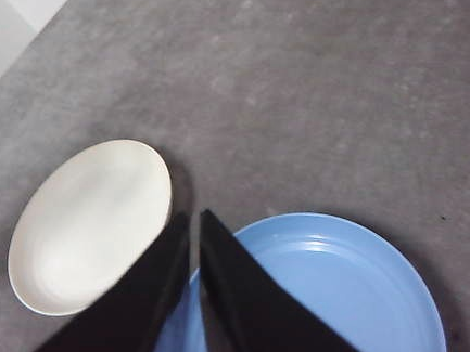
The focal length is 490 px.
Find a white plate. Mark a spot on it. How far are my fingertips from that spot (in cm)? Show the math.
Where the fingertips would meet: pixel (196, 227), depth ~ 12.3 cm
White plate: pixel (94, 214), depth ~ 54.5 cm
Ahead = object depth - fingertip depth = 54.5 - 12.3 = 42.2 cm
Right of the fingertips ~ -10.9 cm
Down from the fingertips ~ 8.8 cm
Straight-line distance = sqrt(ahead**2 + right**2 + down**2) = sqrt(42.2**2 + (-10.9)**2 + 8.8**2) = 44.5 cm
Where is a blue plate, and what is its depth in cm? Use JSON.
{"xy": [339, 268], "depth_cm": 38.2}
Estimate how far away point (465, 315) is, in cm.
33.2
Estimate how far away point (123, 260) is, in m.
0.480
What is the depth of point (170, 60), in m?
0.667
